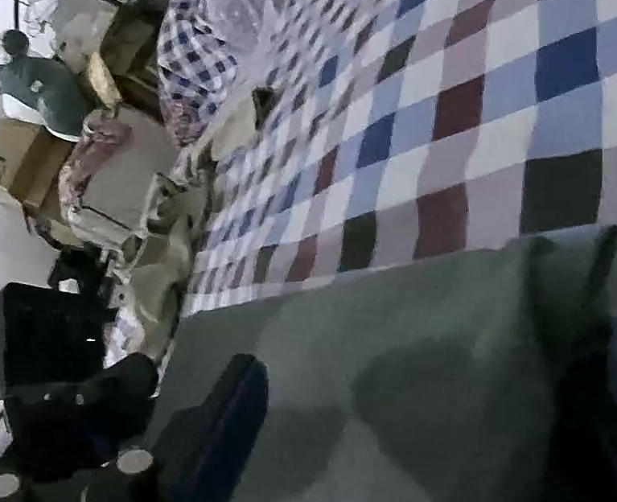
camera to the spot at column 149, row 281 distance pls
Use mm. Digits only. 503
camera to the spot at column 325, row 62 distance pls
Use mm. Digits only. 355
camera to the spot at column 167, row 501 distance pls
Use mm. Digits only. 70
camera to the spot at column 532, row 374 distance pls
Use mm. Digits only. 87
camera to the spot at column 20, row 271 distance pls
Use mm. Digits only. 1991
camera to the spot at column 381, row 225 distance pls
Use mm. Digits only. 190
